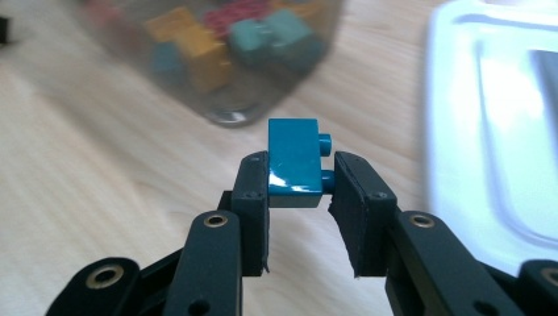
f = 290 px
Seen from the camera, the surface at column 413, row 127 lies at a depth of 0.187 metres.
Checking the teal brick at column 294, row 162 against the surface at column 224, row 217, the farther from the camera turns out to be the teal brick at column 294, row 162.
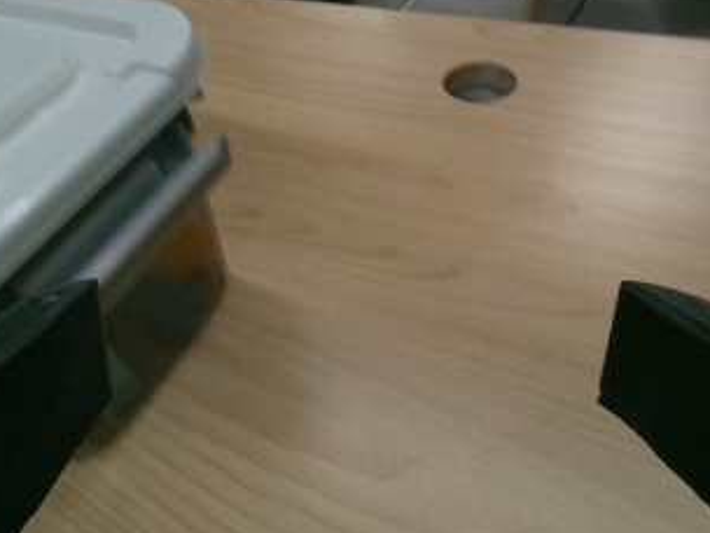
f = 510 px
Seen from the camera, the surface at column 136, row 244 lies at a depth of 0.145 metres.
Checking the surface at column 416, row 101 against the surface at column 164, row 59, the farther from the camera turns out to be the surface at column 416, row 101.
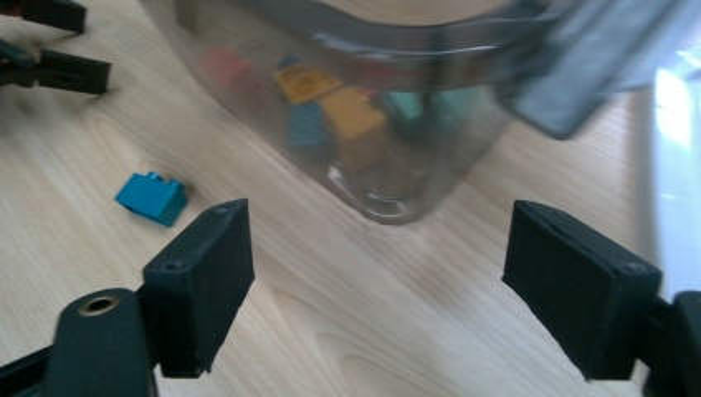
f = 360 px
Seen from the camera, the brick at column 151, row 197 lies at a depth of 0.195 metres.
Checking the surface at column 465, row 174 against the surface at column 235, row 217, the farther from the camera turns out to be the surface at column 465, row 174.
